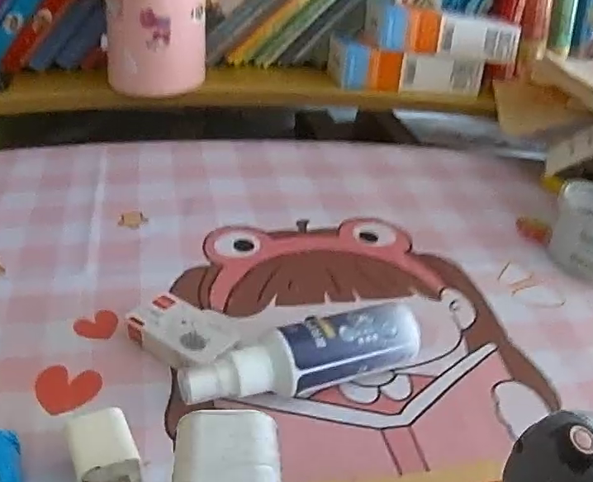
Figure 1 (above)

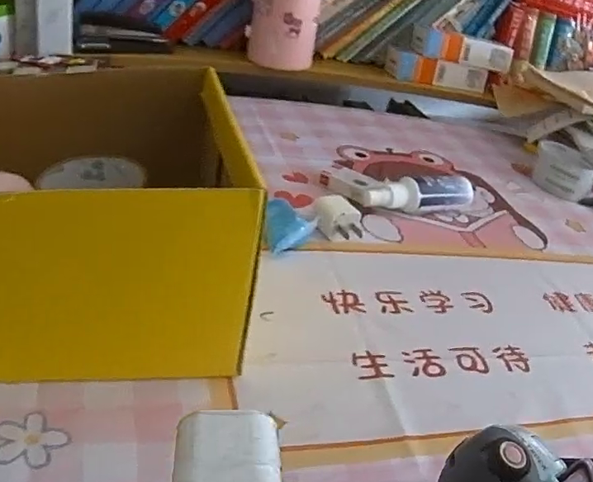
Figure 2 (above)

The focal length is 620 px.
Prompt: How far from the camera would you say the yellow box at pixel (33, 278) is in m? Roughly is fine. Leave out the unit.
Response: 0.27

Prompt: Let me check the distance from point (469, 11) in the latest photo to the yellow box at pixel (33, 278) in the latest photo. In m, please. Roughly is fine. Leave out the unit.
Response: 0.80

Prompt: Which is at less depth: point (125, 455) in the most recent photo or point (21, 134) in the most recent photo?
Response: point (125, 455) in the most recent photo

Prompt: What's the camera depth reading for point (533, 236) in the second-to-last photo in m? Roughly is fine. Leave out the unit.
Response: 0.45

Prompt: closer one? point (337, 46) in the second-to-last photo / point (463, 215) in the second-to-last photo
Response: point (463, 215) in the second-to-last photo

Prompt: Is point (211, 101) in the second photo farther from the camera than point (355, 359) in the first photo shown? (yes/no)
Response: Yes.

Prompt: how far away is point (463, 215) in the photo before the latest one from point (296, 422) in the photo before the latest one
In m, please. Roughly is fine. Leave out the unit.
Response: 0.25

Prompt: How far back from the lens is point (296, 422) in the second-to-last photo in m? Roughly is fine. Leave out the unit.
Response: 0.28

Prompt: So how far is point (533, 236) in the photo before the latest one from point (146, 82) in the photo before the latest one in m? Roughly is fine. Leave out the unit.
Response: 0.33

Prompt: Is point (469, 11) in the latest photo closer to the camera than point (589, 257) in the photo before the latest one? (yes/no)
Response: No.

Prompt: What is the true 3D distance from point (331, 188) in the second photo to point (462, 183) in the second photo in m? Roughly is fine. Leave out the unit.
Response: 0.12

